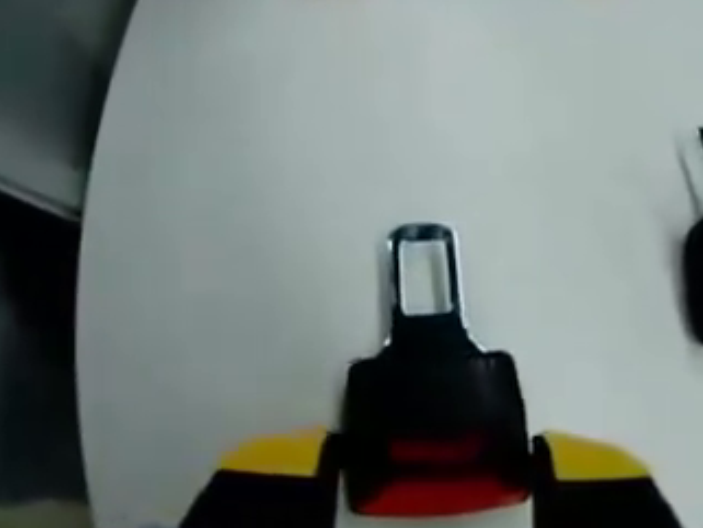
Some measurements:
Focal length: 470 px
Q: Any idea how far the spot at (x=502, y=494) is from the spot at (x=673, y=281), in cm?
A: 9.9 centimetres
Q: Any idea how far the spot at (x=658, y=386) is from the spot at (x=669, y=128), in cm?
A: 10.9 centimetres
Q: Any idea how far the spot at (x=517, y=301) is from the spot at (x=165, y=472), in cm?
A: 13.4 centimetres
